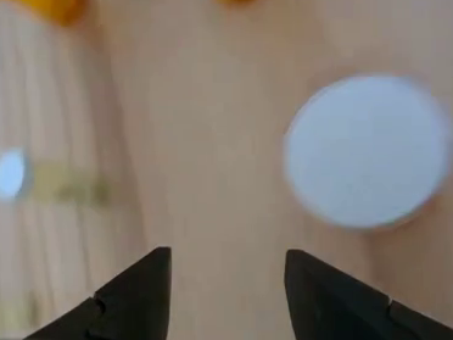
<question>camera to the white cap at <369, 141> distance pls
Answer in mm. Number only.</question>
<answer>109</answer>
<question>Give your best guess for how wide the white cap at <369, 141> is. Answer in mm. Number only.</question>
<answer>44</answer>
